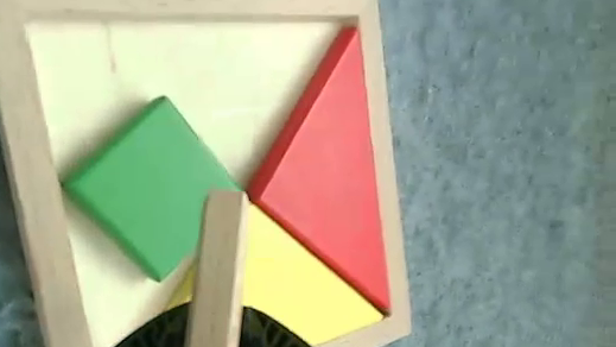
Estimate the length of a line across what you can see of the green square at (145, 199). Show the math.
Real size ≈ 3.6 cm
Edge pixels: (108, 233), (208, 146)
Size in the image = √((208 − 108)² + (233 − 146)²) = 133 px
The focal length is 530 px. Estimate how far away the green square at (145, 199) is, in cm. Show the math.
Distance = focal length × real size ÷ size in the image = 530 × 3.6 ÷ 133 = 14.3 cm
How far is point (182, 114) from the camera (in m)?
0.144
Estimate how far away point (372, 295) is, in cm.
19.0
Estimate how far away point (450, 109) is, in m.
0.223
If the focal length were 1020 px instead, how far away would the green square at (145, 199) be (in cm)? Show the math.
Distance = focal length × real size ÷ size in the image = 1020 × 3.6 ÷ 133 = 27.6 cm
